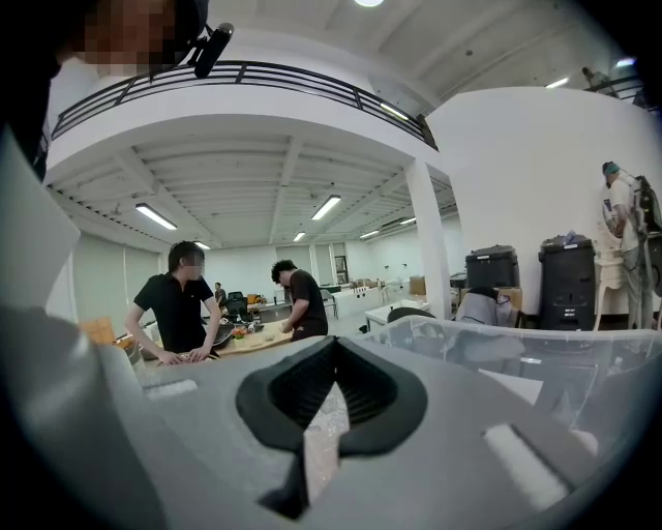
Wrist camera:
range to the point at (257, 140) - 135 cm
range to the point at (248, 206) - 288 cm
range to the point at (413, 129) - 210 cm
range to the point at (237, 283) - 497 cm
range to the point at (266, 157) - 164 cm
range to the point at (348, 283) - 534 cm
